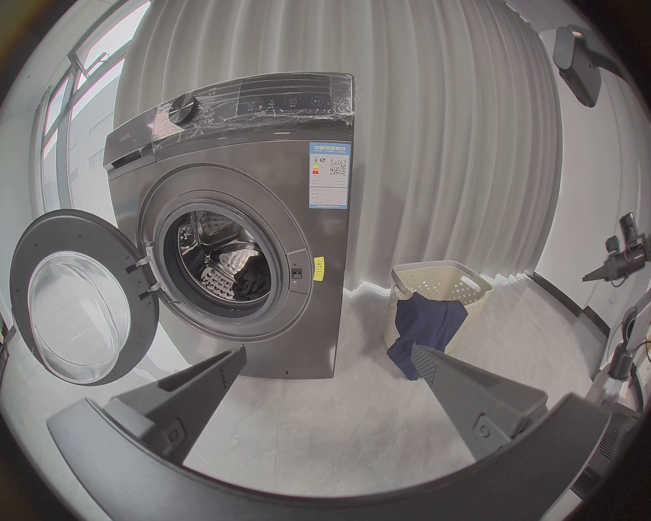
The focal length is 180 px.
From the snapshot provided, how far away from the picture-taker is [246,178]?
272 mm

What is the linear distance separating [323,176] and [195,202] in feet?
0.82

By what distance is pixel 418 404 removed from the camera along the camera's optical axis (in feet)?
1.52

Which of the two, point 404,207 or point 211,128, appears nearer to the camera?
point 211,128

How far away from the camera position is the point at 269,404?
481mm

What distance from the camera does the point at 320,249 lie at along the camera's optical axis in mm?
335

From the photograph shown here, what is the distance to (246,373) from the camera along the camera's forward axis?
543 millimetres

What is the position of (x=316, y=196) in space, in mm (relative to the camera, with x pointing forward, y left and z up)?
(290, 15, 109)

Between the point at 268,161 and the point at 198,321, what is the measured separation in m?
0.47

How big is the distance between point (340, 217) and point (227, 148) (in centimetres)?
23.2

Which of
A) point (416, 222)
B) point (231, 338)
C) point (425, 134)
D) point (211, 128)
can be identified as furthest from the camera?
point (416, 222)

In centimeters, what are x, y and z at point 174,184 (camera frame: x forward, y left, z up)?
(26.6, 29.8, 14.9)

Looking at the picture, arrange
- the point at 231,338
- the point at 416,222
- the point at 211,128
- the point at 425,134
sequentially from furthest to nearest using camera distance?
the point at 416,222
the point at 425,134
the point at 231,338
the point at 211,128

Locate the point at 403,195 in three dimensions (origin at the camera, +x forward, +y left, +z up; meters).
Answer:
(0.820, -0.398, 0.330)

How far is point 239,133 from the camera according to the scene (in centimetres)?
23.2

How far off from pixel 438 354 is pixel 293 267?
0.31 m

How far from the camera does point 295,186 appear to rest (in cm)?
28.1

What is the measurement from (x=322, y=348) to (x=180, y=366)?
63.6 centimetres

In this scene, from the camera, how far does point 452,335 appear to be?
0.45m

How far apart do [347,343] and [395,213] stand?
27.25 inches

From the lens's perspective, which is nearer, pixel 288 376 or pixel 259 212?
pixel 259 212

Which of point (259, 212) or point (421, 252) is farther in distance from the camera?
point (421, 252)

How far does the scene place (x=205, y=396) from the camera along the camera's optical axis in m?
0.06
